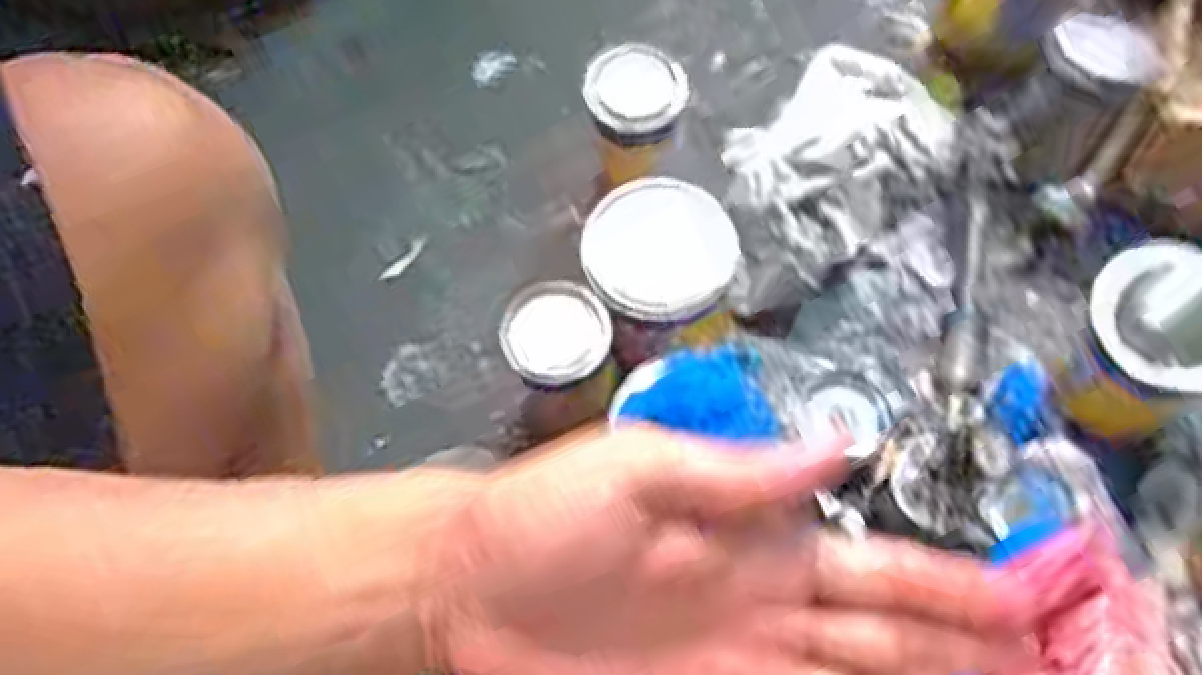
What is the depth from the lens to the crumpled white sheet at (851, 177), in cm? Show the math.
Edge pixels: (735, 309), (952, 112)
Actual size parallel to the image plane ≈ 23.8 cm
Size in pixels = √((952 − 735)² + (309 − 112)²) = 293 px
Focal length ≈ 1140 px
Depth = focal length × actual size ÷ size in pixels = 1140 × 23.8 ÷ 293 = 92.6 cm
